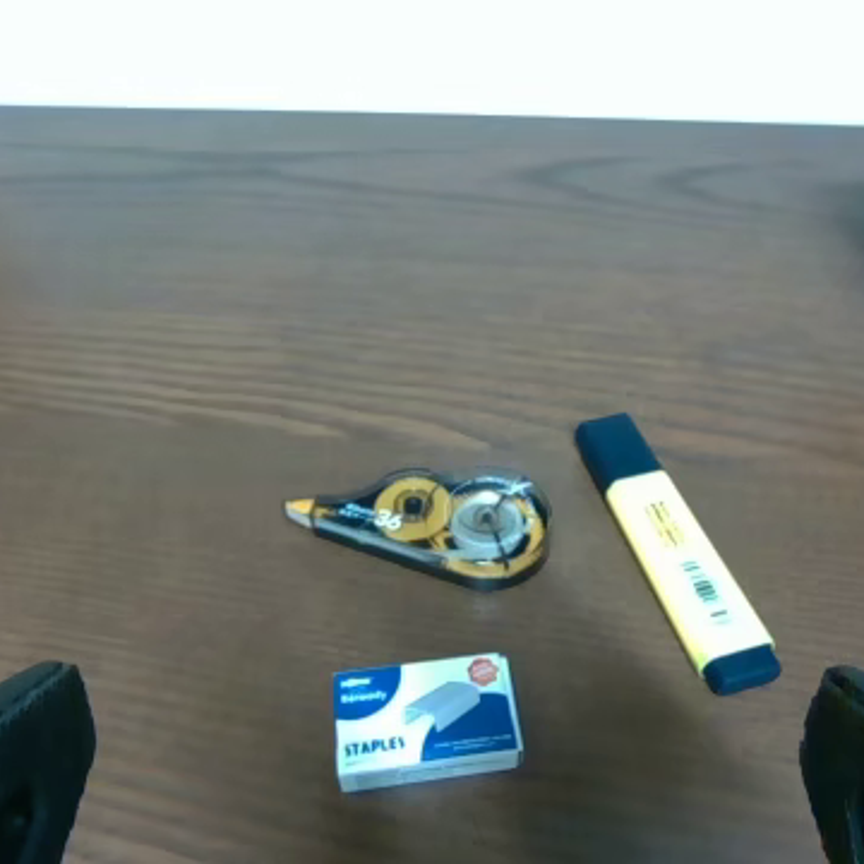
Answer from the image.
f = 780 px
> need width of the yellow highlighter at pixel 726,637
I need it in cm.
~2.5 cm
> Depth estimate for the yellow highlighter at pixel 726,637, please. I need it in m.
~0.240 m
